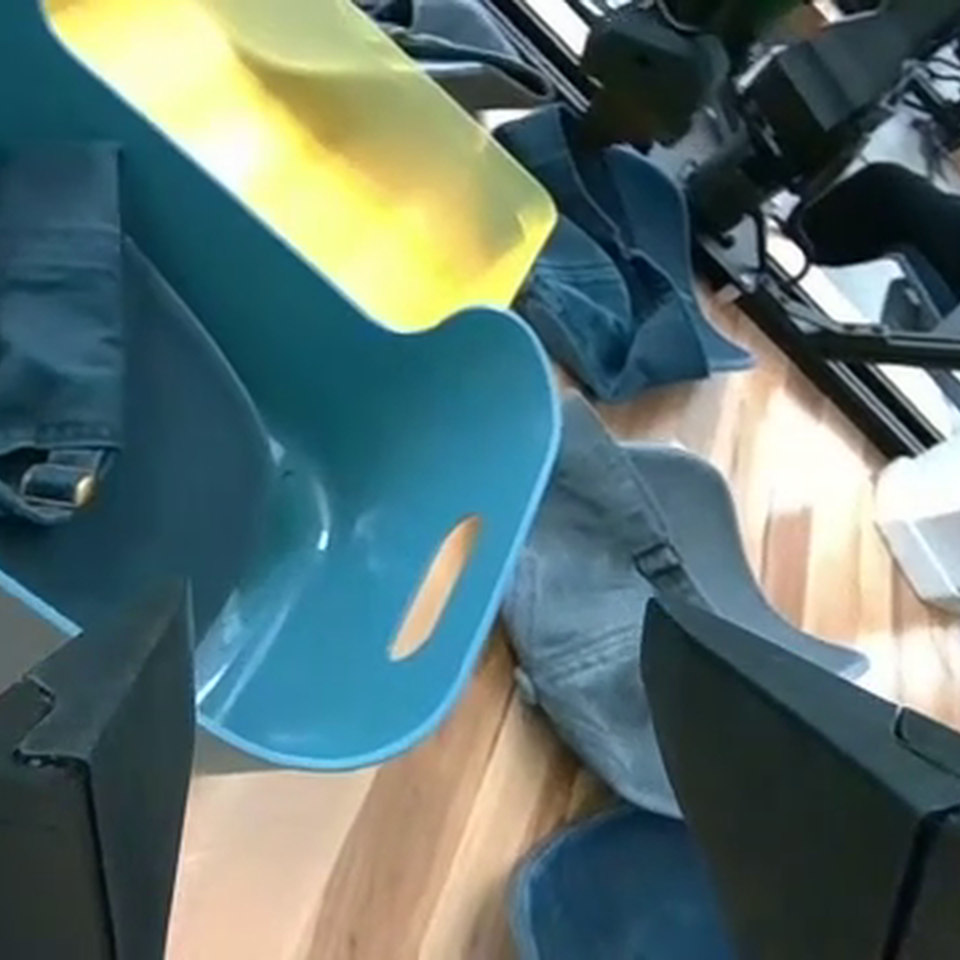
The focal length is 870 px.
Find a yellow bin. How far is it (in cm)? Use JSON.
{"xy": [270, 81], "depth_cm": 47.4}
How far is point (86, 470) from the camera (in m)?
0.28
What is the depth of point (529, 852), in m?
0.35
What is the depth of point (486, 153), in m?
0.46
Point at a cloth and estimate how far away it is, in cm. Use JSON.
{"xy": [606, 305], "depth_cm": 55.2}
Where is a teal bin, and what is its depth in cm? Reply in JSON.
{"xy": [364, 436], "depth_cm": 34.3}
